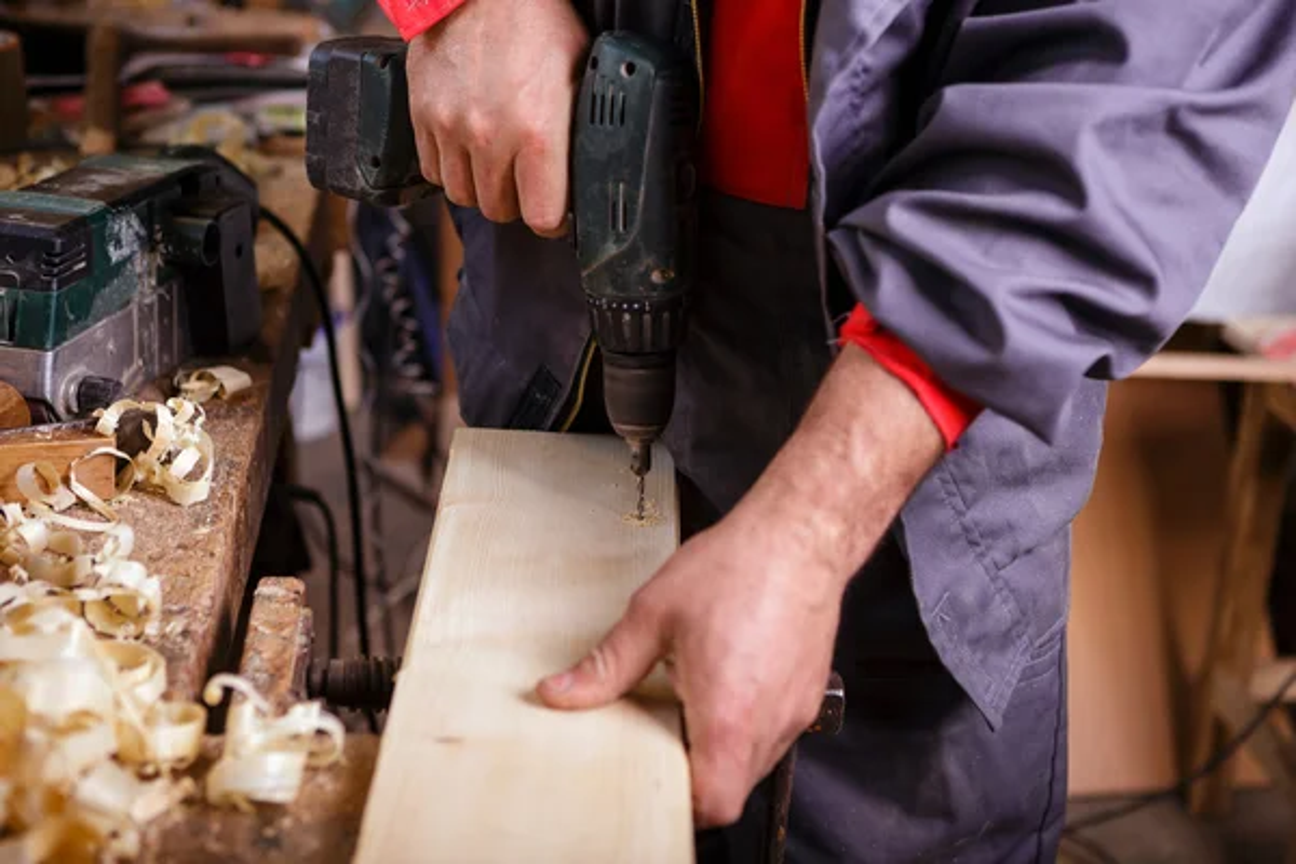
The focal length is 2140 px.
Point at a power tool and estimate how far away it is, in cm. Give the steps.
Position in the image: (601, 176)
Endpoints: (329, 42), (692, 284)
Size in the image = sqrt((692 - 329)**2 + (284 - 42)**2) = 436 px
Actual size ~ 21.4 cm
Depth = focal length * actual size / size in the image = 2140 * 21.4 / 436 = 105.0 cm
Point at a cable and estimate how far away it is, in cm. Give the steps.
Position in the image: (340, 424)
Endpoints: (279, 217), (366, 653)
Size in the image = sqrt((366 - 279)**2 + (653 - 217)**2) = 445 px
Actual size ~ 32.3 cm
Depth = focal length * actual size / size in the image = 2140 * 32.3 / 445 = 155.3 cm
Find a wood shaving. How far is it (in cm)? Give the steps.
Position in the image: (165, 452)
Endpoints: (74, 487), (210, 441)
Size in the image = sqrt((210 - 74)**2 + (487 - 441)**2) = 144 px
Actual size ~ 7.3 cm
Depth = focal length * actual size / size in the image = 2140 * 7.3 / 144 = 108.5 cm
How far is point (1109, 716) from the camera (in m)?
1.972
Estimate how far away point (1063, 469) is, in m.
1.099
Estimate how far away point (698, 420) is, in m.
1.136
